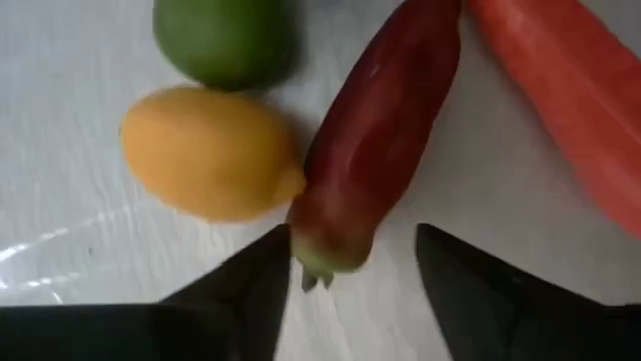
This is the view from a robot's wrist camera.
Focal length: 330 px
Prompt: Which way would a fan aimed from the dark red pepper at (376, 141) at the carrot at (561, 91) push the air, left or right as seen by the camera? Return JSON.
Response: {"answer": "right"}

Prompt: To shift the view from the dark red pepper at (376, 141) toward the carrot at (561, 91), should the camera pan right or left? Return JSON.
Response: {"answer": "right"}

